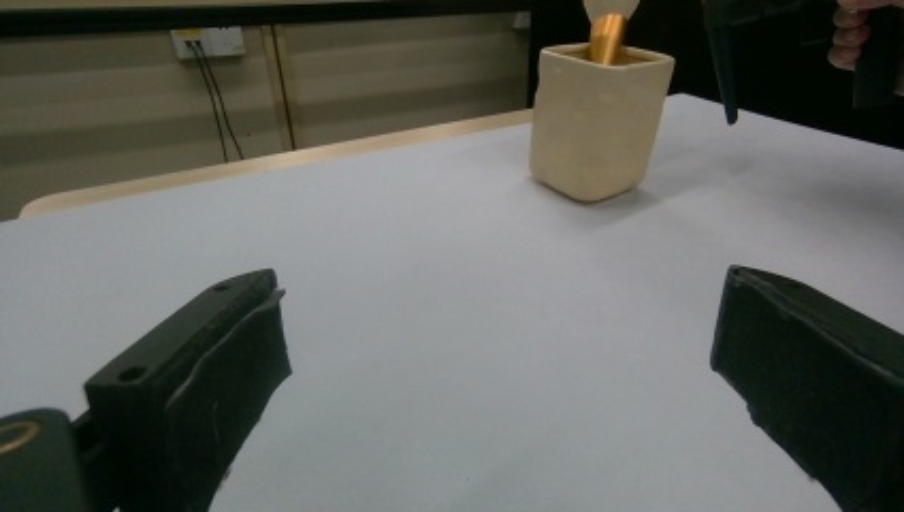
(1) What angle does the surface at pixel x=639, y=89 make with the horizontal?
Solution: 87°.
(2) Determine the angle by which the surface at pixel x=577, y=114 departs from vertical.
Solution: 1°.
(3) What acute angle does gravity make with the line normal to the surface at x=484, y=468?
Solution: 0°.
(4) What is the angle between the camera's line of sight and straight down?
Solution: 55°.
